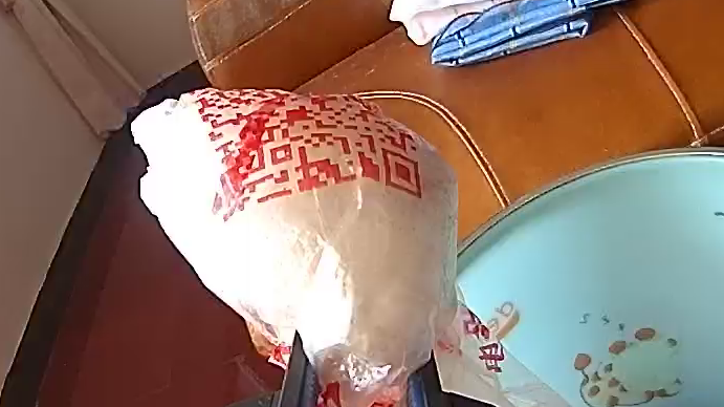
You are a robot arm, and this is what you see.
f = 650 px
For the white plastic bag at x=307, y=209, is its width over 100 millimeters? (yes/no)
No
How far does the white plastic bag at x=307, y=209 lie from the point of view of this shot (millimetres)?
106 millimeters, roughly.
